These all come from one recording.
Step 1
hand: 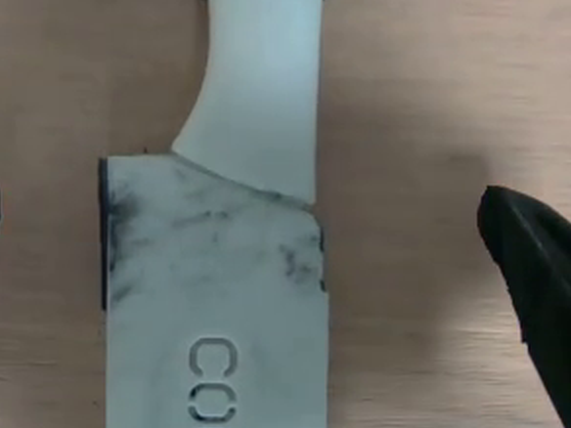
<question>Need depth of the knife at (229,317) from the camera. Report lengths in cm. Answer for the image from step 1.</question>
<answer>~11.5 cm</answer>
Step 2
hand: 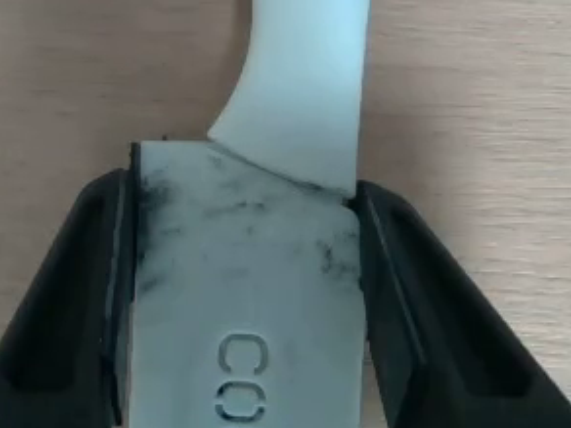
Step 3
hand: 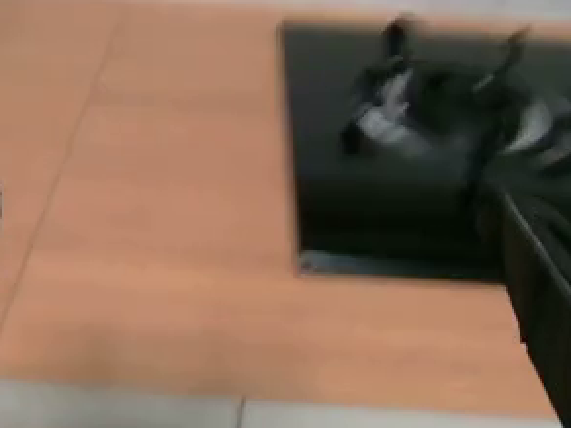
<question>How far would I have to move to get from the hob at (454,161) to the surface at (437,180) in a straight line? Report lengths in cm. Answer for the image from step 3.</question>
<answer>~3.4 cm</answer>
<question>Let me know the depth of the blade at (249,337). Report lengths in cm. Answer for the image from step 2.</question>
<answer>~11.3 cm</answer>
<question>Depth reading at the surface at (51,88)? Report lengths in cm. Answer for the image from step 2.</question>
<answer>~12.5 cm</answer>
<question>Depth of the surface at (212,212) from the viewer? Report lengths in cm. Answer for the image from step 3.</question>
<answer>~47.1 cm</answer>
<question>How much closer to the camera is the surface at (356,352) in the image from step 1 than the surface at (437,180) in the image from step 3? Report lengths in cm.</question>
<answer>39.8 cm</answer>
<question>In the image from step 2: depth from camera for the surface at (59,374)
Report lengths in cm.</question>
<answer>~8.1 cm</answer>
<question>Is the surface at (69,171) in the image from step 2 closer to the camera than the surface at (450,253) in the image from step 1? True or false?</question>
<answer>true</answer>
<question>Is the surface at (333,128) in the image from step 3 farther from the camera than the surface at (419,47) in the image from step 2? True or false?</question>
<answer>true</answer>
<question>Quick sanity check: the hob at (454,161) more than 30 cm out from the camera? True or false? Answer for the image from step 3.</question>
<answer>true</answer>
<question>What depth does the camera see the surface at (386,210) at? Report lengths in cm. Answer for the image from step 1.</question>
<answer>~14.4 cm</answer>
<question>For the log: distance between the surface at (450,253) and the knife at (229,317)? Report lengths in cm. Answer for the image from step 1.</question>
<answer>~5.6 cm</answer>
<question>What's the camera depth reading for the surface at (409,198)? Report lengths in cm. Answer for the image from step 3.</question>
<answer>~51.6 cm</answer>
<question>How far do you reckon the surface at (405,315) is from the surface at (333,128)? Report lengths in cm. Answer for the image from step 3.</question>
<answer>~20.6 cm</answer>
